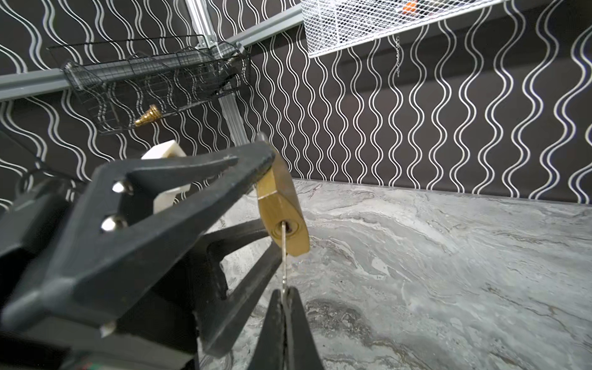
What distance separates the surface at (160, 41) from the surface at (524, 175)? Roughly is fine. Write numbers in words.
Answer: eighty-five centimetres
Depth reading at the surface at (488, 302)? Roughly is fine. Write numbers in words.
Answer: twenty-eight centimetres
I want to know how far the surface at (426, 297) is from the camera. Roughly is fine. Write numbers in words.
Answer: thirty centimetres
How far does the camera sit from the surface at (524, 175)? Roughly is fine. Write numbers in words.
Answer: forty-three centimetres
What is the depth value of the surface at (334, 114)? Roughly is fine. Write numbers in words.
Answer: fifty-six centimetres
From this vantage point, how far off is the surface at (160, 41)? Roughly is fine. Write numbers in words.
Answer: fifty-one centimetres
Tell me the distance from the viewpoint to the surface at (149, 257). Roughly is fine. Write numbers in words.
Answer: six centimetres
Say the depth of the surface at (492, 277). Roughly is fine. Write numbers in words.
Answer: thirty-one centimetres
